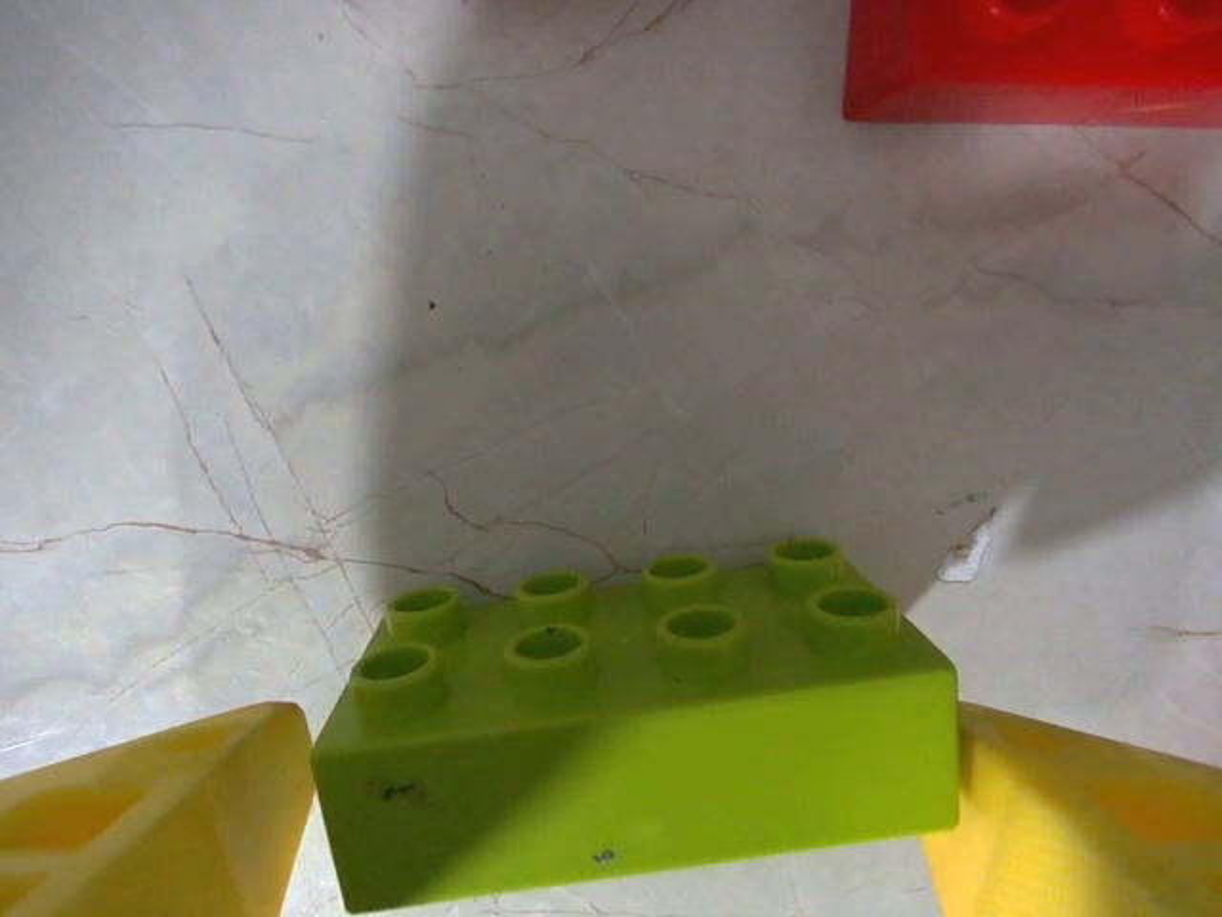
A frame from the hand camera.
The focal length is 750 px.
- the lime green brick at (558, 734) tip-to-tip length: 0.061 m
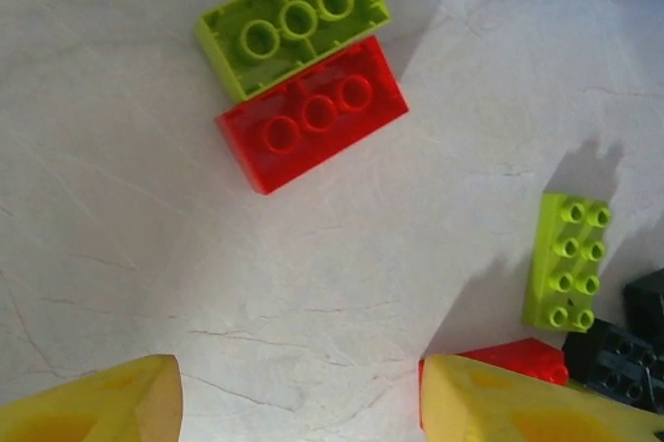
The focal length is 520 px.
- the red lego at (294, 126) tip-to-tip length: 0.066 m
